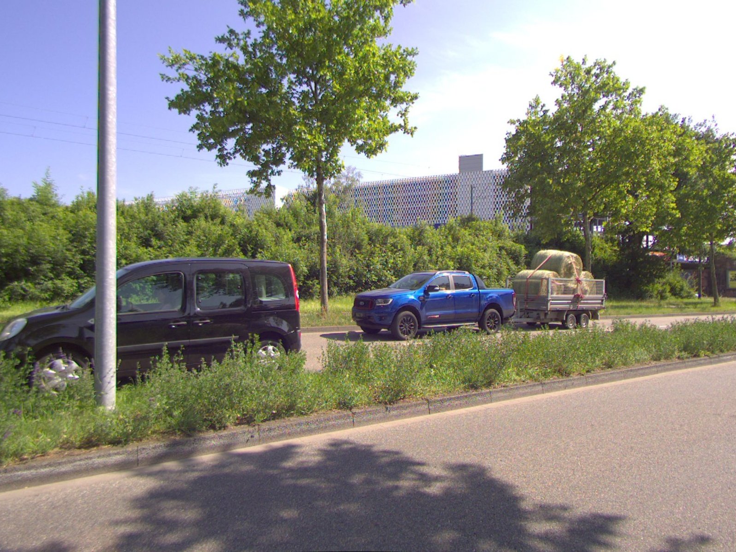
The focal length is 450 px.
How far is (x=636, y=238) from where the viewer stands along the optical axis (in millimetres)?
46223

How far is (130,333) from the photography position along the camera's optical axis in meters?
5.88

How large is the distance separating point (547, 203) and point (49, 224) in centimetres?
2240

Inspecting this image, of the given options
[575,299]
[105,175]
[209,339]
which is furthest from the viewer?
[575,299]

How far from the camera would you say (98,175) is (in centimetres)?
414

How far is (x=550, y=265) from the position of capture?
16805 millimetres

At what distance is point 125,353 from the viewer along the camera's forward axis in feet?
19.9

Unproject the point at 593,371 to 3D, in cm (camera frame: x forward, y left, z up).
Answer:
(692, -340, -138)

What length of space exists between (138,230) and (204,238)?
395 centimetres

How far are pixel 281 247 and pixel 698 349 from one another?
67.0 ft

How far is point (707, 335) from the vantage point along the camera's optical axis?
9450mm

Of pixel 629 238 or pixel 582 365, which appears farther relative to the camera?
pixel 629 238

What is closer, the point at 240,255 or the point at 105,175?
the point at 105,175

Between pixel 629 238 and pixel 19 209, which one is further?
pixel 629 238

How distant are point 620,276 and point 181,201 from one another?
1566 inches

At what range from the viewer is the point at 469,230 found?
1627 inches

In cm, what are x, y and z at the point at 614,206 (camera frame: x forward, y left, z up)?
(2364, -1266, 341)

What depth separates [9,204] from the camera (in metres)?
23.8

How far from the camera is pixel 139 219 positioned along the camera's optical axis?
2477 cm

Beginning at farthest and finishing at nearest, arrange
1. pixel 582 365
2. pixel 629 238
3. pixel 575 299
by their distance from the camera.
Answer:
pixel 629 238 → pixel 575 299 → pixel 582 365

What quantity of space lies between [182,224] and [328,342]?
23.7m

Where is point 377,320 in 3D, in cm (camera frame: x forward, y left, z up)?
(1302, -26, -122)

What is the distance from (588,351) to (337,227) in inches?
1034
